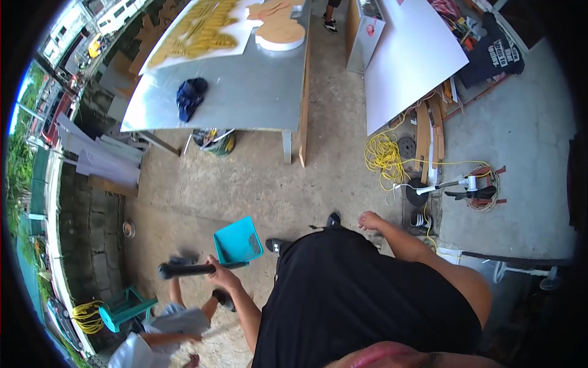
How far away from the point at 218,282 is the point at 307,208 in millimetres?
1124

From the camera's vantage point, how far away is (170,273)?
30.1 cm

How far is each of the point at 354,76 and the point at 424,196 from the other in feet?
4.89

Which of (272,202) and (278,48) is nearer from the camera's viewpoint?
(278,48)

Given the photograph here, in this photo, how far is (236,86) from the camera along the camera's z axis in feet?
2.96

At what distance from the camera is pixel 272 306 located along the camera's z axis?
0.32 m

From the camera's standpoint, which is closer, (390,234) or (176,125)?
(390,234)

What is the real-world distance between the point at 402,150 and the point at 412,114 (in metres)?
0.45

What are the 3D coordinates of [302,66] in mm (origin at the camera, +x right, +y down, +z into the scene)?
(42, -644, 905)

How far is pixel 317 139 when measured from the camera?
5.554 ft

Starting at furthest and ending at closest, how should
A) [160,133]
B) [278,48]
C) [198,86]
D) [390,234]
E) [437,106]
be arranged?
[160,133] > [437,106] > [278,48] > [198,86] > [390,234]

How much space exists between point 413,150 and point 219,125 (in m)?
1.76

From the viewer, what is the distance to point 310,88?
178.8 cm

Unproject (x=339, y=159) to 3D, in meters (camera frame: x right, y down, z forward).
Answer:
(0.404, -0.212, 1.681)

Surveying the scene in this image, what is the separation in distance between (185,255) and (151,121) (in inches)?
45.33

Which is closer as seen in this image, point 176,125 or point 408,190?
point 176,125

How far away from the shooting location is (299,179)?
5.242 ft

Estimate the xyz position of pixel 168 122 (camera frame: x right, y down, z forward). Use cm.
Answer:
(-72.0, -34.0, 85.6)

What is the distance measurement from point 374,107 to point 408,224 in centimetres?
114.2

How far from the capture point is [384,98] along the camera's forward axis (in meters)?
1.37

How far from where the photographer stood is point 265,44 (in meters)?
0.93

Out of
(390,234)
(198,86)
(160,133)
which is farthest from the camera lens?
(160,133)

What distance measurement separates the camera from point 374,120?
1554 millimetres
